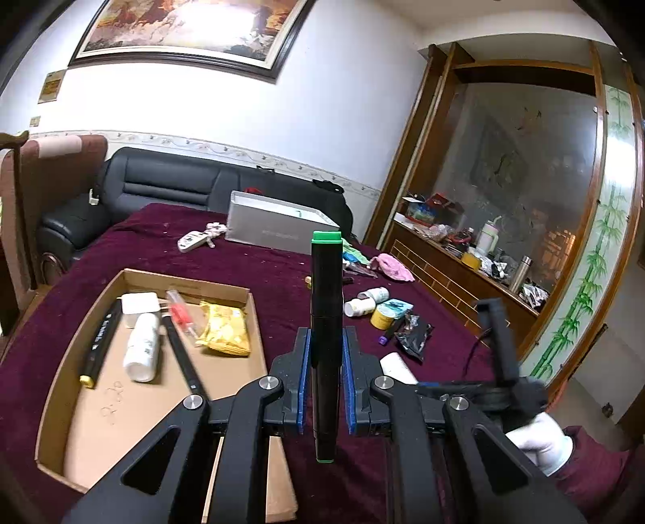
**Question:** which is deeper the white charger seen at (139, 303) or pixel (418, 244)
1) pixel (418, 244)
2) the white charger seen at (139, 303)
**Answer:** 1

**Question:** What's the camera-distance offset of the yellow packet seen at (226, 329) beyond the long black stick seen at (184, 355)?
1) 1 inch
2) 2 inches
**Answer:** 2

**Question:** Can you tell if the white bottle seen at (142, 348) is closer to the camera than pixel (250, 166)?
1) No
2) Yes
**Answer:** 2

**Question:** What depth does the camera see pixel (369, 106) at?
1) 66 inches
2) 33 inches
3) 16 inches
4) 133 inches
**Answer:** 1

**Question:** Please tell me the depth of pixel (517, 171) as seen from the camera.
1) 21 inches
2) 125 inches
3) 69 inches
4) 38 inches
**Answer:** 4

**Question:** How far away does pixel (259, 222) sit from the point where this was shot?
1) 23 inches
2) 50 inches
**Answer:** 1

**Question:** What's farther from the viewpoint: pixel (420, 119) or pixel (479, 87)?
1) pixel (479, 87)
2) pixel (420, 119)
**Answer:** 2

